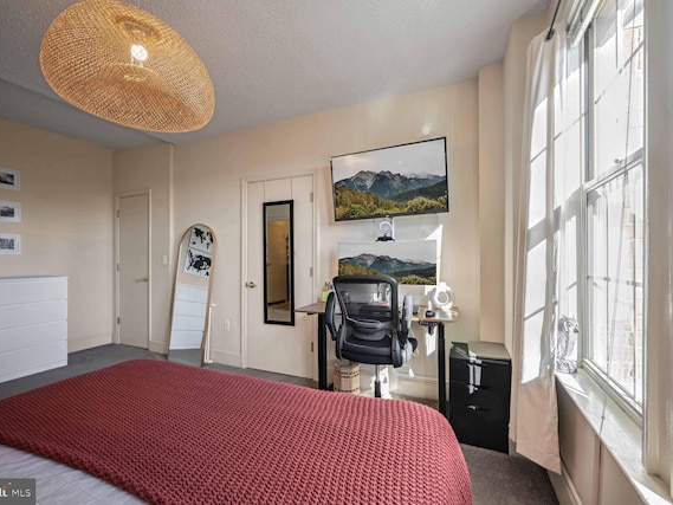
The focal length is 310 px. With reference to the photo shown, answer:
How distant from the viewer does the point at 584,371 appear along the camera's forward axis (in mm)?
1657

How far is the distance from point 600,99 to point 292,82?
7.14ft

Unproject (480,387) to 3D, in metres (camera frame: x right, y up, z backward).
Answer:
(0.97, -0.91, -2.14)

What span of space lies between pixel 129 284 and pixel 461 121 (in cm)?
474

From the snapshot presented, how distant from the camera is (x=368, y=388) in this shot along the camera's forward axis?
305 centimetres

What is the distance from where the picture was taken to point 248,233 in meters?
3.71

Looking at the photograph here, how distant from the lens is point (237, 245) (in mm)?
3788

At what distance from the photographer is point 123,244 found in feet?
15.0

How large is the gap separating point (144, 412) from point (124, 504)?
51 cm

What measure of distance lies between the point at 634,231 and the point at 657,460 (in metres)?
0.76

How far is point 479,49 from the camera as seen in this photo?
7.64ft

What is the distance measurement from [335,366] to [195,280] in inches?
88.2

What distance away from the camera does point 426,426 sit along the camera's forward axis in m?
1.18

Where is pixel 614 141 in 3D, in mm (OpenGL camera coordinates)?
(1213, 487, -1389)

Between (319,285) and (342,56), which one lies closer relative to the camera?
(342,56)

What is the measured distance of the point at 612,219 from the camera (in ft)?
4.58

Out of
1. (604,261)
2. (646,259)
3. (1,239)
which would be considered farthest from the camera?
(1,239)

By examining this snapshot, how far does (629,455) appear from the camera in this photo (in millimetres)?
1006

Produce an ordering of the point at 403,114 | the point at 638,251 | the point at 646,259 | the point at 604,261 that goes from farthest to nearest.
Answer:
the point at 403,114 → the point at 604,261 → the point at 638,251 → the point at 646,259

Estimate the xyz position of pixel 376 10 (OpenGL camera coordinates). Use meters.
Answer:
(0.24, 1.49, -1.93)

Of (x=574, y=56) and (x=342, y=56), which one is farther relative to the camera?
(x=342, y=56)

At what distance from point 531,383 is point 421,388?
1329 millimetres
